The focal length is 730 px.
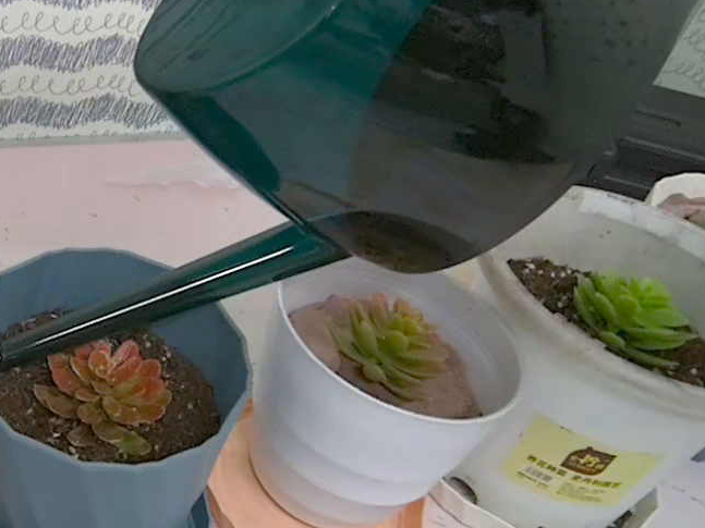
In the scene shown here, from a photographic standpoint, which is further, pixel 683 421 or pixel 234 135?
pixel 683 421

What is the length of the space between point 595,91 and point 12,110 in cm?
52.9

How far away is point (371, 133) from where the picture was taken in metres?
0.264

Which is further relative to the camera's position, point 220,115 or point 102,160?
point 102,160

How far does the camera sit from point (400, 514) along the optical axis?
46.2 centimetres

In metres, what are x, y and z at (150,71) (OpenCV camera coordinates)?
(-0.072, -0.066, 0.262)

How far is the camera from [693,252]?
0.539 m

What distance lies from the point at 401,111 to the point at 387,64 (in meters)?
0.016

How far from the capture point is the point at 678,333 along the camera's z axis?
19.15 inches

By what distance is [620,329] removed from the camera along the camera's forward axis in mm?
482

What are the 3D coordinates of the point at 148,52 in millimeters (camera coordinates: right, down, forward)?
(-74, -73, 268)

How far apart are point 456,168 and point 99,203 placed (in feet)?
1.352

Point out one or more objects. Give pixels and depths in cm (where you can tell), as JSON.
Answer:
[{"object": "blue pot", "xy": [106, 493], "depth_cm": 28.2}, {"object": "spout", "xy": [137, 298]}]

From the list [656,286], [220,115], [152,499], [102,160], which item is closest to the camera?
[220,115]

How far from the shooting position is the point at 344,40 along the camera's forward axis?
9.69 inches

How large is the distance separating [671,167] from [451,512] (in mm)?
472

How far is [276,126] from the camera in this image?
25.6 cm

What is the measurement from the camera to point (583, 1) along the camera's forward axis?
0.941 feet
